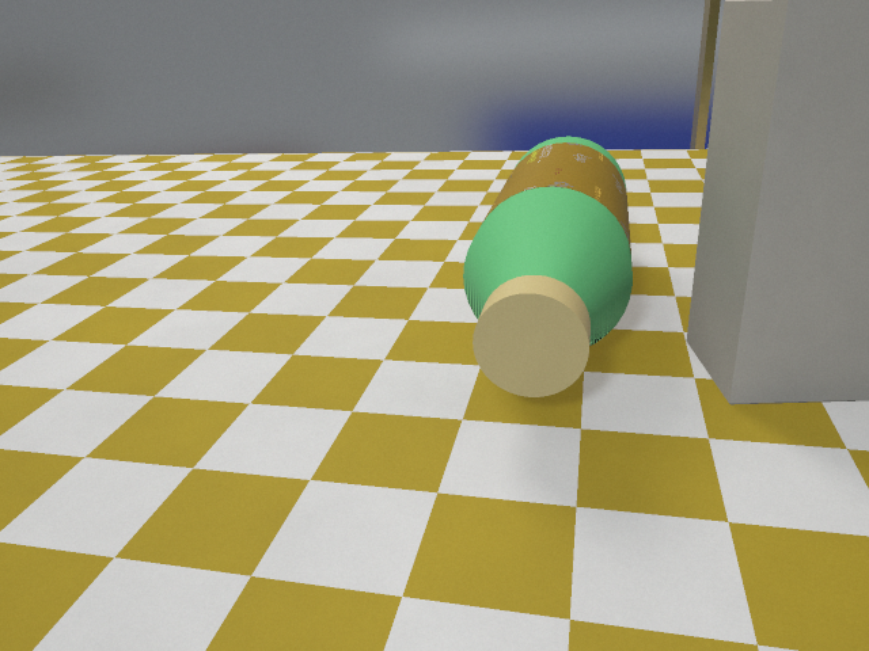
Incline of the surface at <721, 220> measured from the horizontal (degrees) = 90
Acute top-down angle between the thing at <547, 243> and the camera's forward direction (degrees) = 15
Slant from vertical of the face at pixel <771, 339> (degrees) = 0
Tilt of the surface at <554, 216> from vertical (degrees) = 65
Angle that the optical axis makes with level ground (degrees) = 25
